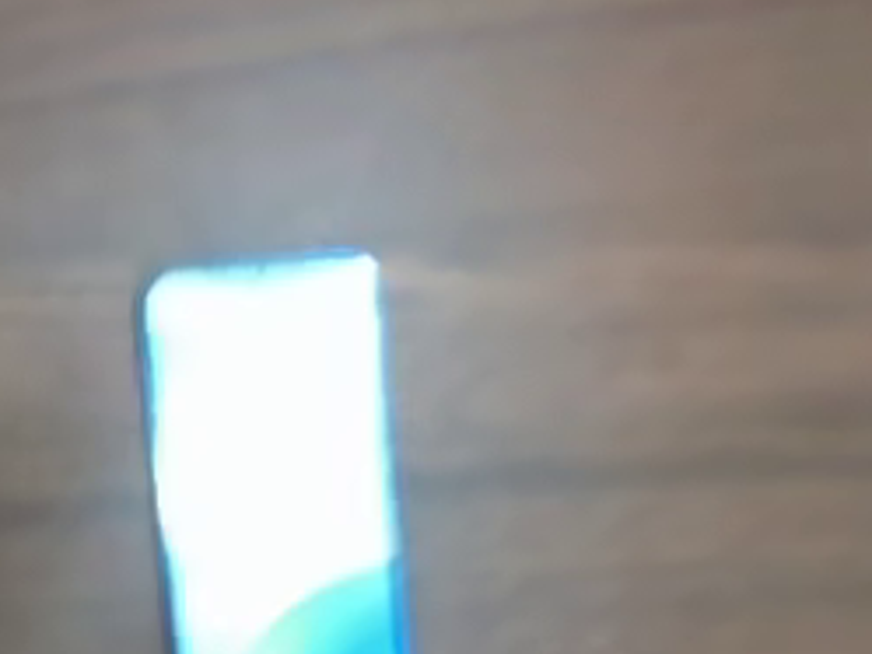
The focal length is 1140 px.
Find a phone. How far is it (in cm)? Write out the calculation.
Location: (260, 330)
Edges: (158, 519), (395, 499)
Size in pixels = sqrt((395 - 158)^2 + (519 - 499)^2) = 238 px
True size ≈ 7.8 cm
Depth = focal length * true size / size in pixels = 1140 * 7.8 / 238 = 37.4 cm
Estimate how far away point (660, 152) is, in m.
0.407
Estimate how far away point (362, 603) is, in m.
0.374
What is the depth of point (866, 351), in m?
0.415
